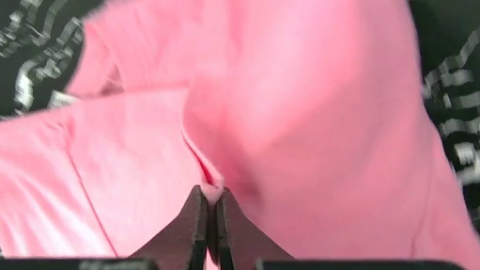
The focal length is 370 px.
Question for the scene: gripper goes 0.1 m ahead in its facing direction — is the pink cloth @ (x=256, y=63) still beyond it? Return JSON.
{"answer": false}
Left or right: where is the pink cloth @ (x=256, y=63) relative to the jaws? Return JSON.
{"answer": "right"}
